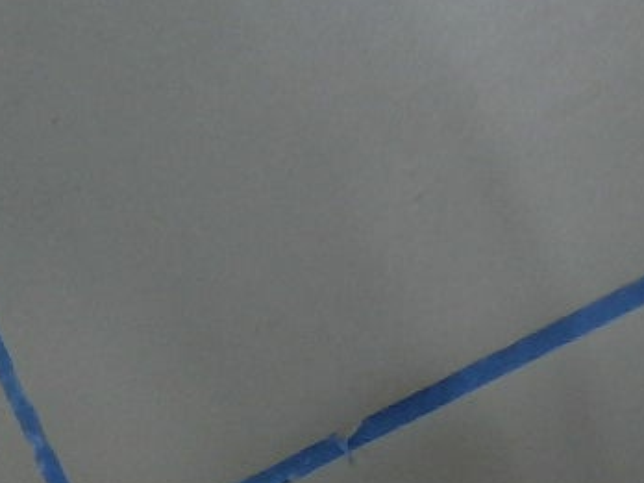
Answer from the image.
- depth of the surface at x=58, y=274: 39.0 centimetres
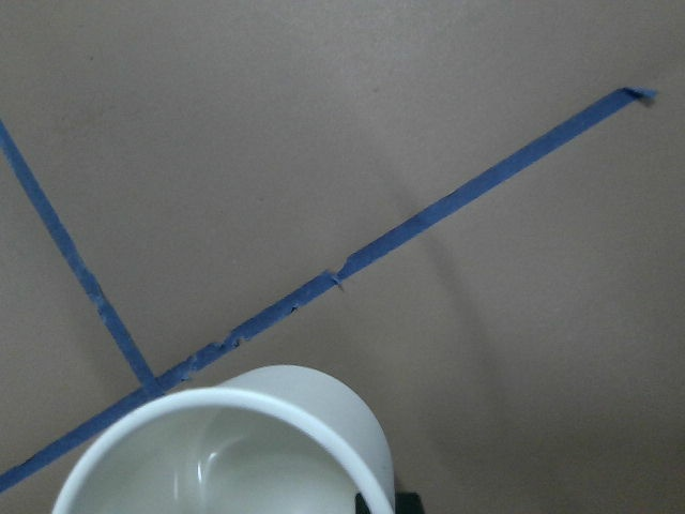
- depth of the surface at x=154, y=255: 28.7 centimetres
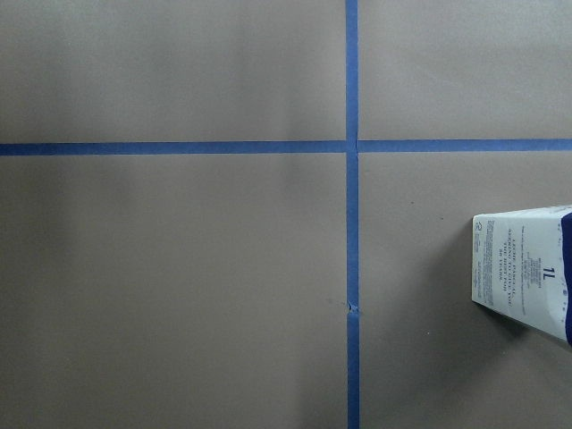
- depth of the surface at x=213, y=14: 33.5 centimetres
